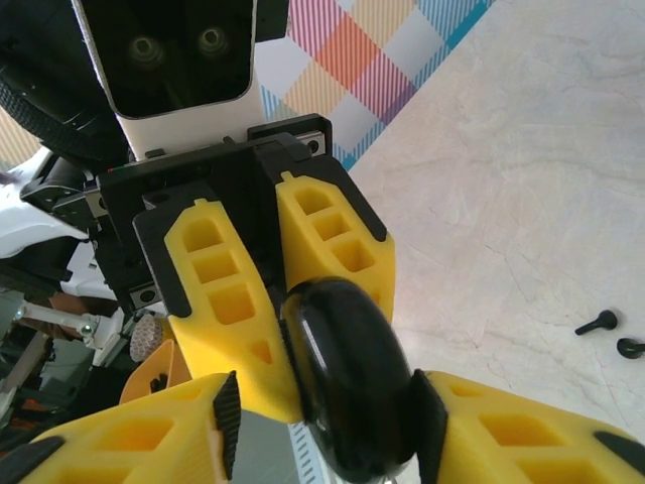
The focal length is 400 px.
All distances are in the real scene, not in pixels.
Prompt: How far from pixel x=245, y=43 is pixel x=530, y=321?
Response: Approx. 36.8 centimeters.

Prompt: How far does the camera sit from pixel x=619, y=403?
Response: Approx. 29.7 centimeters.

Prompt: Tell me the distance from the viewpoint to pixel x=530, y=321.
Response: Approx. 37.3 centimeters.

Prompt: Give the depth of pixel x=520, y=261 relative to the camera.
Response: Approx. 40.6 centimeters.

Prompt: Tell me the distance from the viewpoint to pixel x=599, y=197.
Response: Approx. 37.5 centimeters.

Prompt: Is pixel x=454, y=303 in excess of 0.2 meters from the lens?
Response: Yes.

